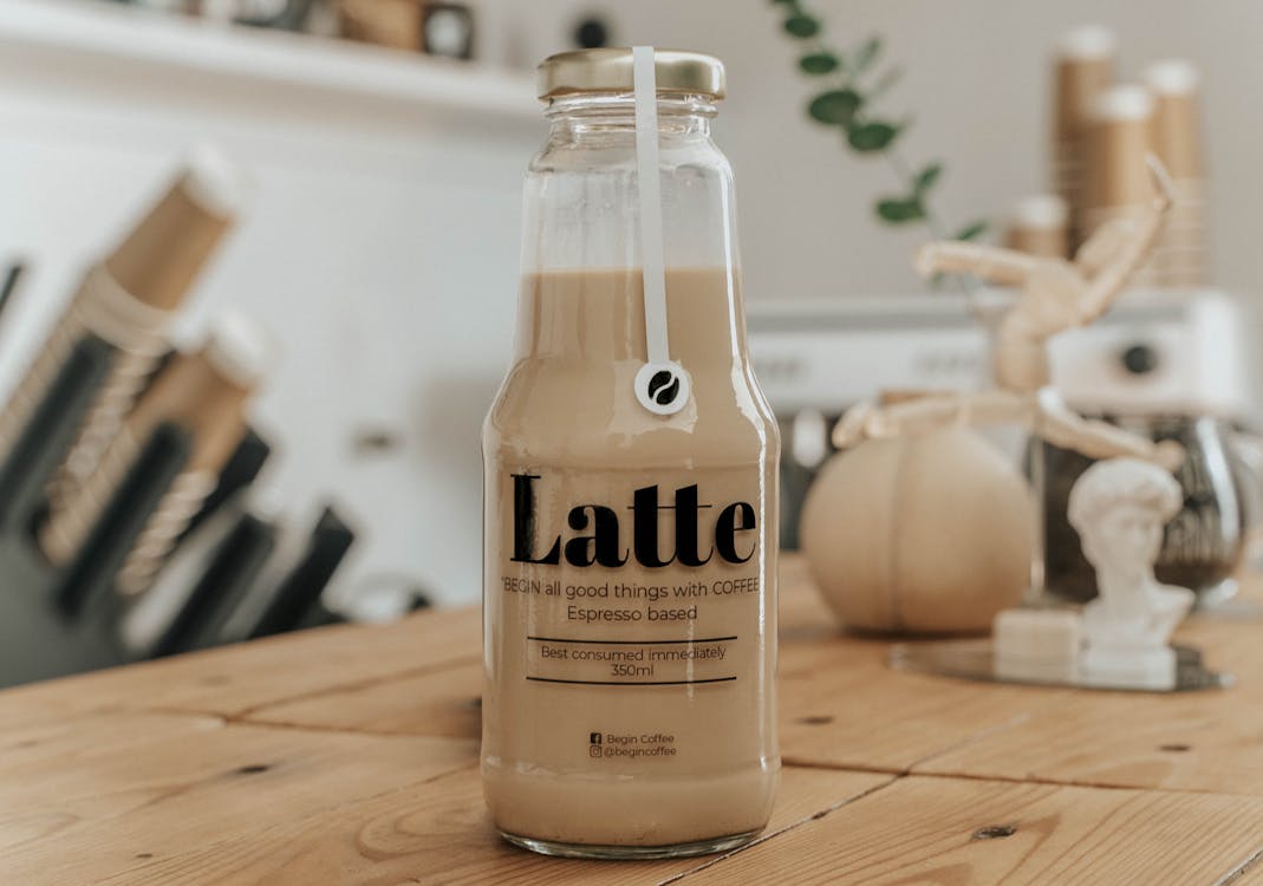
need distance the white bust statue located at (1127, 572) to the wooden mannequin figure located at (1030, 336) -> Roughly 3.6 inches.
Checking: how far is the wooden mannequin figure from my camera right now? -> Roughly 35.8 inches.
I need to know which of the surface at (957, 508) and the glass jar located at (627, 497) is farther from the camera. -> The surface at (957, 508).
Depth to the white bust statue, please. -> Roughly 34.4 inches.
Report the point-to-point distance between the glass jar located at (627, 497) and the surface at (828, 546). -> Roughly 14.8 inches.
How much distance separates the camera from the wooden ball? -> Roughly 38.7 inches.
